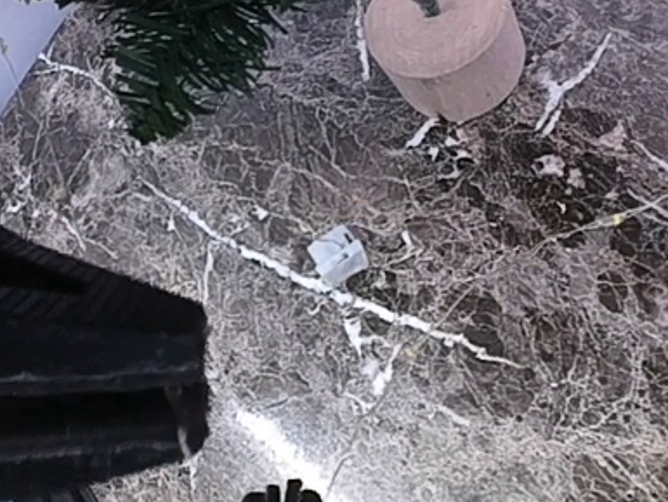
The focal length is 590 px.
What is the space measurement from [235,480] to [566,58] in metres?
0.290

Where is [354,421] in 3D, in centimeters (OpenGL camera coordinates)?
(1.1, -8.6, -29.2)

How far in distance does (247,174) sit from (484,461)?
21.8 centimetres

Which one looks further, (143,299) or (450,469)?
(450,469)

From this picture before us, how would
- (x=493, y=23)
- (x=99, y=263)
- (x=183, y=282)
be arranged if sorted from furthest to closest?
(x=99, y=263), (x=183, y=282), (x=493, y=23)

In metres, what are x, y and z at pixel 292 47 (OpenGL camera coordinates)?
(-0.026, 0.134, -0.376)

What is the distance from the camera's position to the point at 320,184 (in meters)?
0.339

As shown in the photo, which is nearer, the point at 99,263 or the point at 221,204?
the point at 221,204

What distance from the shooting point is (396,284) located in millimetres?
302

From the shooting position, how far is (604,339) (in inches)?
9.82

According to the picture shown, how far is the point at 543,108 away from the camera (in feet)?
0.949

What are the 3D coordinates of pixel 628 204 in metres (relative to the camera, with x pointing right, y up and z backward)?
(0.140, 0.020, -0.258)

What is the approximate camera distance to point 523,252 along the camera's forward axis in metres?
0.277

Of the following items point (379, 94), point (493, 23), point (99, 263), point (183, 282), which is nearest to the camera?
point (493, 23)

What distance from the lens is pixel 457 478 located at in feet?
0.860

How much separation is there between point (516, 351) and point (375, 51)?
0.161m

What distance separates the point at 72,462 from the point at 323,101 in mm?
316

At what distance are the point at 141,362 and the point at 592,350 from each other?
0.236 m

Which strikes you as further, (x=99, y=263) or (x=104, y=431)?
(x=99, y=263)

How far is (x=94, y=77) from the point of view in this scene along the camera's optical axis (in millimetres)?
473

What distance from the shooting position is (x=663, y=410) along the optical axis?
0.229 meters

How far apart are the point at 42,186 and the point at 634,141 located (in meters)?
0.445

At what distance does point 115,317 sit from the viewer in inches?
2.48
